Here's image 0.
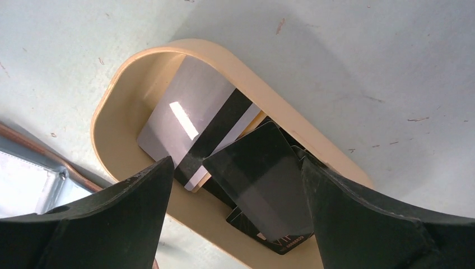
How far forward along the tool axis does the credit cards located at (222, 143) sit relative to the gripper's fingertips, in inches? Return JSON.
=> {"estimate_in": 0.4}
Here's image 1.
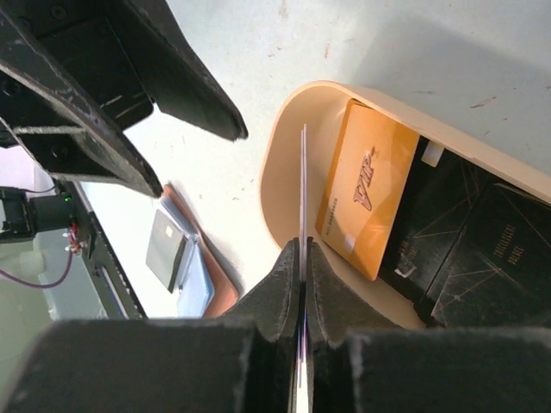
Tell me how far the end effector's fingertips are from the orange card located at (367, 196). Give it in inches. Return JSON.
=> {"estimate_in": 2.6}
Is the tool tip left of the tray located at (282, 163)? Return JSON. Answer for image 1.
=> {"estimate": false}
